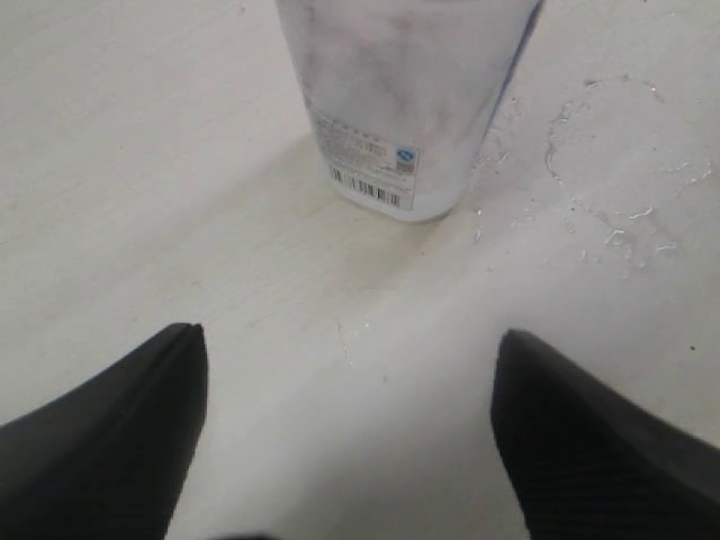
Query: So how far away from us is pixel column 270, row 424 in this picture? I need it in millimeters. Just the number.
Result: 210
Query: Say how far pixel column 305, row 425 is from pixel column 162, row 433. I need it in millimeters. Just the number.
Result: 116
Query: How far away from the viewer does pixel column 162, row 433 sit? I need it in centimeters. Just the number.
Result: 10.0
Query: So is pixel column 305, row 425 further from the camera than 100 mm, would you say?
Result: yes
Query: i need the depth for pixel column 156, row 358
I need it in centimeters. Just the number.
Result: 10.2
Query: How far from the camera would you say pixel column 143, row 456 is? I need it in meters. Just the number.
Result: 0.092
